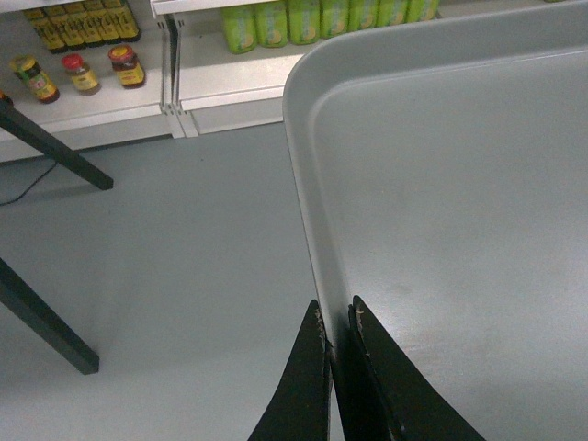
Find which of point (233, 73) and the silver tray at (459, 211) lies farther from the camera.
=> Point (233, 73) is the farther one.
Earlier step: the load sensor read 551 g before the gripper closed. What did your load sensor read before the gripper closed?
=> 551 g
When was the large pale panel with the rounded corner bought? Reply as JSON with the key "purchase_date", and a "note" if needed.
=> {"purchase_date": null, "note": "I can't tell from the photo when it was bought."}
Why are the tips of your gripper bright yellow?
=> They aren't yellow; they're black.
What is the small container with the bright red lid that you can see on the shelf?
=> It is a small jar.
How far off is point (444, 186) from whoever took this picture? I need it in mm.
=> It's about 123 mm away.
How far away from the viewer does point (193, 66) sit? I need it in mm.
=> 1200 mm or so.
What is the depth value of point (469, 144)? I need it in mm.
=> I'd estimate 131 mm.
